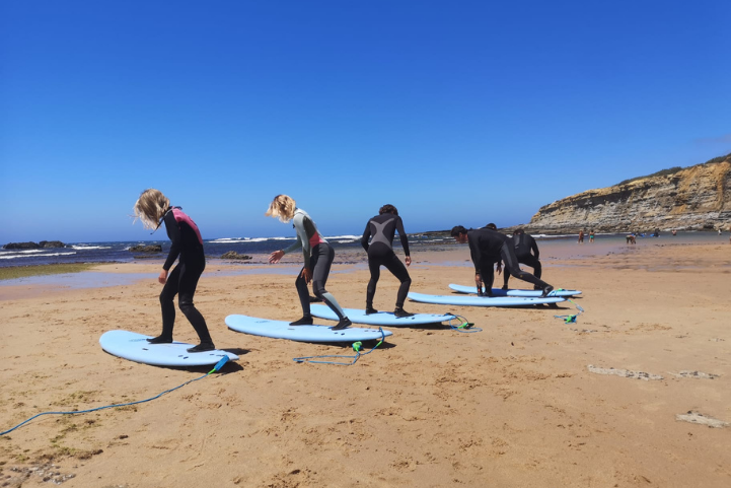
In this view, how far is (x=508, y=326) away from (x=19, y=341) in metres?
7.06

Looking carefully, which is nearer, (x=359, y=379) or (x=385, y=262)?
(x=359, y=379)

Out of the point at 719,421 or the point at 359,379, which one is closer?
the point at 719,421

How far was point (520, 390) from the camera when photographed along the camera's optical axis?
152 inches

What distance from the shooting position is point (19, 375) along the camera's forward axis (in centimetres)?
445

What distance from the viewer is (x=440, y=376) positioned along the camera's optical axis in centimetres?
428

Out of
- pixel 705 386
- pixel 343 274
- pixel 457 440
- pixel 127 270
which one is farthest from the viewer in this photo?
pixel 127 270

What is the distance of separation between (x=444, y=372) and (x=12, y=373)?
453 centimetres

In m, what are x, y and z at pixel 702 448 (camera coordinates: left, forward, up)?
(-2.16, 2.75, -1.31)

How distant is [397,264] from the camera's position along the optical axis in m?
6.44

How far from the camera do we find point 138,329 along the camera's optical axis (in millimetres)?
6891

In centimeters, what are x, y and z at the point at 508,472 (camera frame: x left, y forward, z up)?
(-86, 258, -138)

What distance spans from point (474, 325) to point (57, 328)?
6.69 metres

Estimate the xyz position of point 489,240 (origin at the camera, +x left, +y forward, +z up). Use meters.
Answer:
(-2.45, 8.48, 0.06)

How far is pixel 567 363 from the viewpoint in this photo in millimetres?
4555

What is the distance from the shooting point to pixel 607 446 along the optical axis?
2834 mm

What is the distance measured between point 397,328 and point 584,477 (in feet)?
13.7

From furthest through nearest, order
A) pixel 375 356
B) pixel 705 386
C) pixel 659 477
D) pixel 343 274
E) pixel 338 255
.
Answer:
pixel 338 255 > pixel 343 274 > pixel 375 356 > pixel 705 386 > pixel 659 477

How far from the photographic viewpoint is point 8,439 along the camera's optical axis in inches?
119

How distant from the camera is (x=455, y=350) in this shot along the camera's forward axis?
5.25 meters

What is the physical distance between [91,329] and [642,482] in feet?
24.3

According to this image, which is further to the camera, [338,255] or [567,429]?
[338,255]

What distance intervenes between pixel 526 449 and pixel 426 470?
2.37 ft
